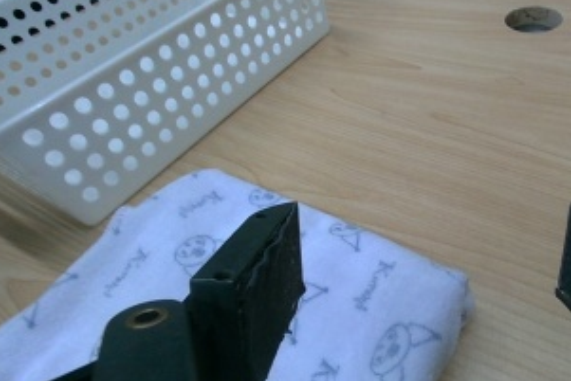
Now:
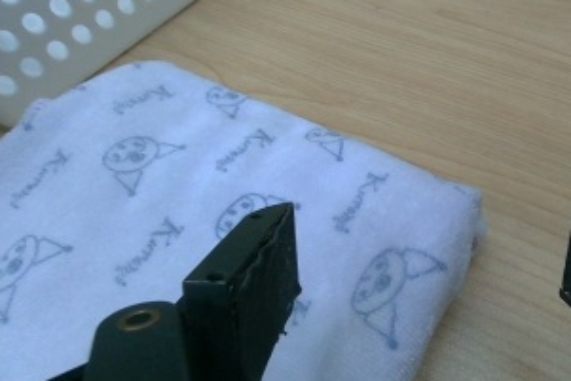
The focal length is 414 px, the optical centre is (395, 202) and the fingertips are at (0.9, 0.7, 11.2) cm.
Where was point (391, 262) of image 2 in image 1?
[399, 334]
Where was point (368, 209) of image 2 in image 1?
[381, 291]
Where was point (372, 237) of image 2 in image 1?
[384, 314]
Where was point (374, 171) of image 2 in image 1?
[384, 259]
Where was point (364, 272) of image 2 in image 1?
[379, 342]
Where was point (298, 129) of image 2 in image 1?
[323, 224]
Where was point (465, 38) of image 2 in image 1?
[455, 138]
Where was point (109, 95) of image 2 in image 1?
[175, 202]
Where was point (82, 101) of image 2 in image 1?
[156, 208]
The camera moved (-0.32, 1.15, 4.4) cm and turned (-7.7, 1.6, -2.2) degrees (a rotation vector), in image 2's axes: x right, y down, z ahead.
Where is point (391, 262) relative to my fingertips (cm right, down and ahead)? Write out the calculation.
Match in image 1: (399, 334)
Lens distortion: small
With the camera's turn undone = (399, 334) rotated by (7.7, -1.6, 2.2) degrees = (384, 275)
Shift in y = 275 - 262 = 13 px
Pixels from centre = 275 - 202 = 73 px
Depth = (focal length × move down - pixels from centre × move ahead) / shift = (414 × 1.15 - 73 × 4.4) / 13 = (476.1 - 321.2) / 13 = 154.9 / 13 = 11.9 cm
Right of the camera = (x - centre x) × depth / focal length = (391 - 395) × 11.9 / 414 = -0.1 cm
Down from the camera = (y - centre y) × depth / focal length = (262 - 202) × 11.9 / 414 = 1.7 cm
From the fingertips = (right, down, depth) - fingertips = (-0.1, 1.7, 11.9) - (0.9, 0.7, 11.2) = (-1.0, 1.0, 0.7) cm
Between the fingers? maybe
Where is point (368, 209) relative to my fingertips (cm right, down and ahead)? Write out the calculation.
Match in image 1: (381, 291)
Lens distortion: small
With the camera's turn undone = (381, 291) rotated by (7.7, -1.6, 2.2) degrees = (367, 233)
Shift in y = 233 - 209 = 24 px
Pixels from centre = 233 - 202 = 31 px
Depth = (focal length × move down - pixels from centre × move ahead) / shift = (414 × 1.15 - 31 × 4.4) / 24 = (476.1 - 136.4) / 24 = 339.7 / 24 = 14.2 cm
Right of the camera = (x - centre x) × depth / focal length = (368 - 395) × 14.2 / 414 = -0.9 cm
Down from the camera = (y - centre y) × depth / focal length = (209 - 202) × 14.2 / 414 = 0.2 cm
From the fingertips = (right, down, depth) - fingertips = (-0.9, 0.2, 14.2) - (0.9, 0.7, 11.2) = (-1.8, -0.5, 3.0) cm
Between the fingers? no
